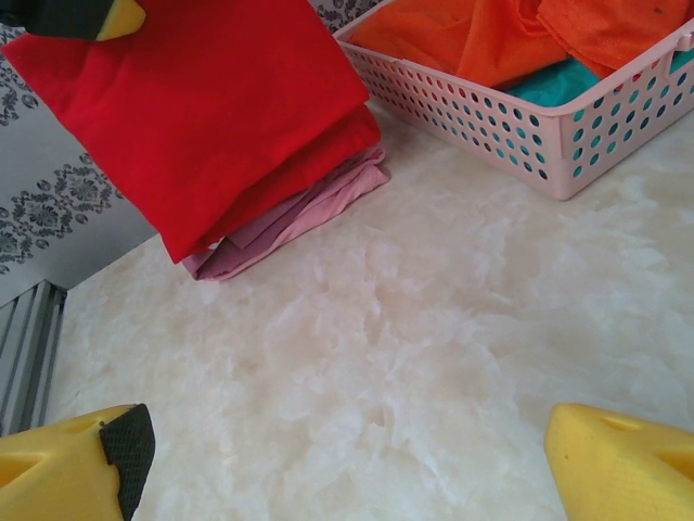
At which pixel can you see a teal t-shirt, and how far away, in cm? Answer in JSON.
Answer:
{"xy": [564, 81], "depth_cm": 32.4}

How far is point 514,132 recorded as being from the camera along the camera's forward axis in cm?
29.2

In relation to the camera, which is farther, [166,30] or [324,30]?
[324,30]

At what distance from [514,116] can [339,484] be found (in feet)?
0.826

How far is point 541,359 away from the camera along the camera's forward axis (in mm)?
238

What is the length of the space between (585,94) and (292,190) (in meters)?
0.225

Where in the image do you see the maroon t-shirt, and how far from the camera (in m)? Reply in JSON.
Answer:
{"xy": [293, 216], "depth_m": 0.395}

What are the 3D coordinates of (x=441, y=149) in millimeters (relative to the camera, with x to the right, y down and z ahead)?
(89, -109, 401)

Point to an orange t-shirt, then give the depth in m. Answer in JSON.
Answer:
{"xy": [466, 34], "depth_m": 0.380}

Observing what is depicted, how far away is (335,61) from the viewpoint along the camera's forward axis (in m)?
0.326

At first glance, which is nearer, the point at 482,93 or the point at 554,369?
the point at 554,369

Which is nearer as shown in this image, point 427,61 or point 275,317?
point 275,317

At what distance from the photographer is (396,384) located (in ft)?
0.866

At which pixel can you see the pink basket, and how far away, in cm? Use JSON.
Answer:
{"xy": [487, 109], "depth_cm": 30.2}

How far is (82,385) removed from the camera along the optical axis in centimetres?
38.5

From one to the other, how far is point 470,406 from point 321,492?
0.096 metres

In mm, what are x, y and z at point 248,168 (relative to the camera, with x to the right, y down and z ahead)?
(-78, -77, 340)

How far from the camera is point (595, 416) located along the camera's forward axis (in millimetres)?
82

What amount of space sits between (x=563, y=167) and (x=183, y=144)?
267mm

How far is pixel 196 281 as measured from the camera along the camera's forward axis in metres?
0.420

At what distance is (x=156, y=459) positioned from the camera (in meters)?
0.299
